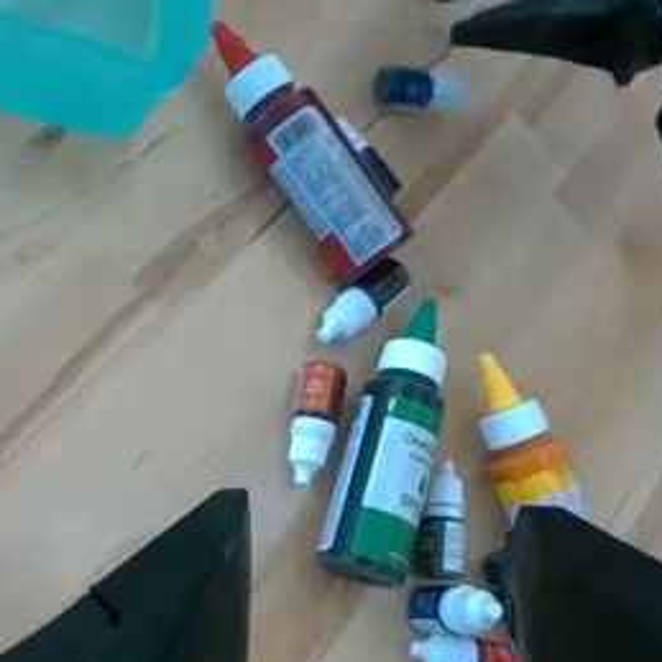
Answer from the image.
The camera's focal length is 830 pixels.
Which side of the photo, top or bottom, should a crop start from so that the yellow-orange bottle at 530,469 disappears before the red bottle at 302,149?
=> bottom
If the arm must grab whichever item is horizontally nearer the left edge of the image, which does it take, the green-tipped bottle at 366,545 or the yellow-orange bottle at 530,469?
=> the green-tipped bottle
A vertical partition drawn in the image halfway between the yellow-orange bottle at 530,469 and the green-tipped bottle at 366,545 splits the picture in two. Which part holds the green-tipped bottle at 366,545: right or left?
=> left
